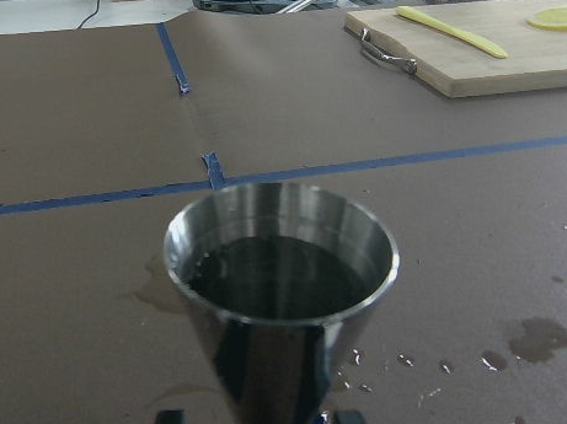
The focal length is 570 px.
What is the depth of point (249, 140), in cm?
42.0
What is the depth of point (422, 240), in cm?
30.9
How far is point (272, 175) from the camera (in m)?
0.376
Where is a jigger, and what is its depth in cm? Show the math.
Position in the image: (281, 268)
Endpoints: (198, 336), (395, 247)
Size in the image = √((395 - 198)² + (336 - 247)²) = 216 px
Actual size ≈ 5.2 cm
Distance = focal length × actual size / size in the image = 570 × 5.2 / 216 = 13.7 cm
